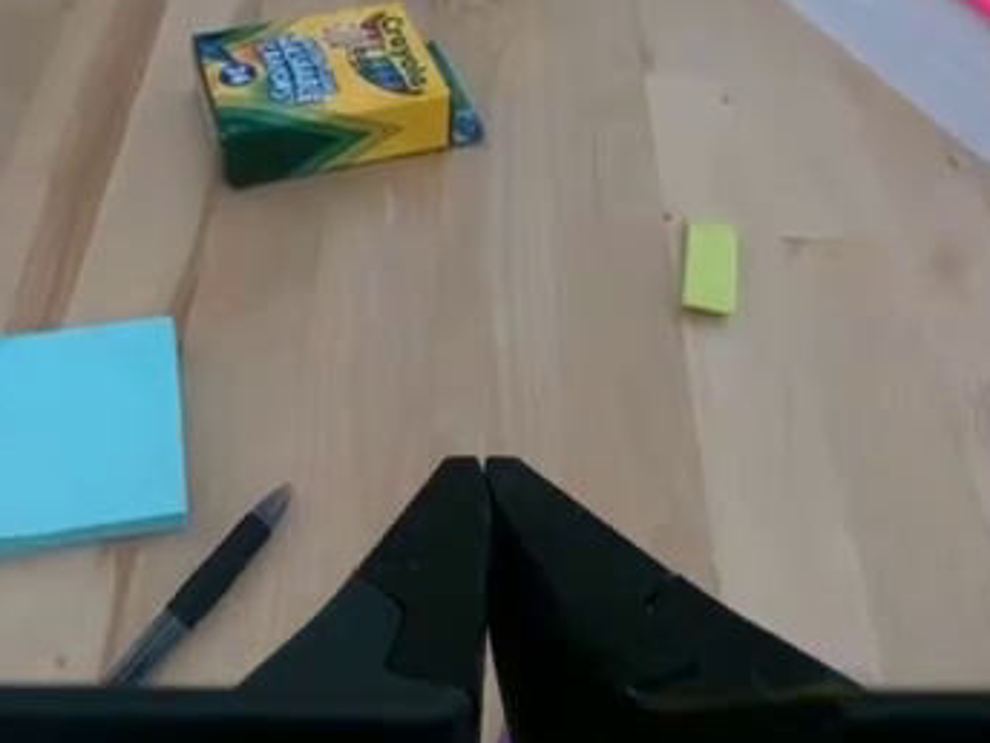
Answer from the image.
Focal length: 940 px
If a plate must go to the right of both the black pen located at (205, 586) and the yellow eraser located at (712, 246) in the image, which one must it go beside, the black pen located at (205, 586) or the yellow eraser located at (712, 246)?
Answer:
the yellow eraser
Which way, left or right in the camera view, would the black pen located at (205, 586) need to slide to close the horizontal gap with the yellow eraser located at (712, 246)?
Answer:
right
